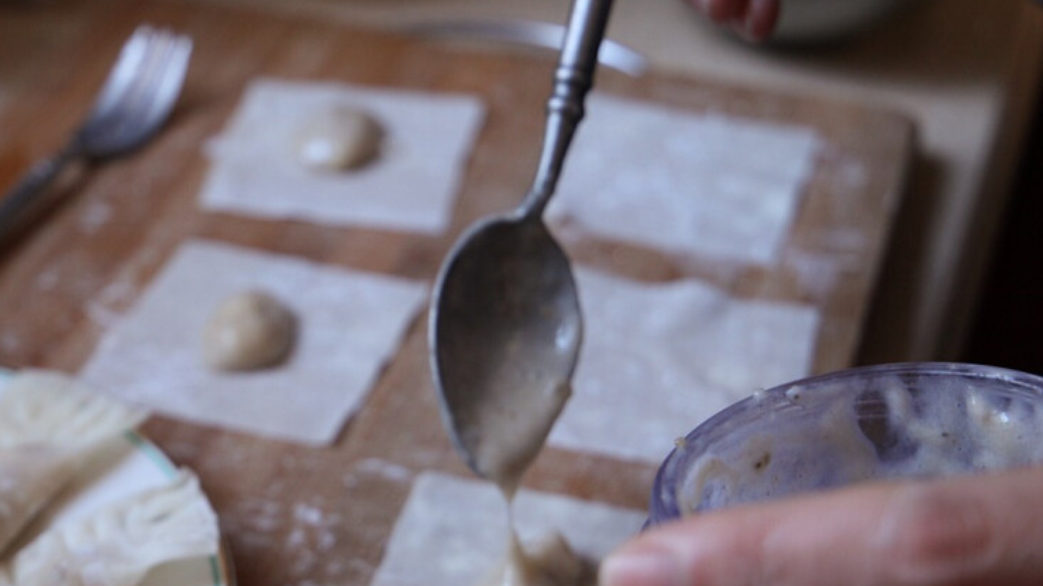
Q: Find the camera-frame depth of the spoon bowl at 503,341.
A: 20.3in.
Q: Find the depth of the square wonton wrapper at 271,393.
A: 22.2in.
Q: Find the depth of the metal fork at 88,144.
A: 25.4in.
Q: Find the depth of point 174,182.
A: 25.2in.
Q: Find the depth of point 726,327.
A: 22.7in.
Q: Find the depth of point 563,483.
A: 21.1in.
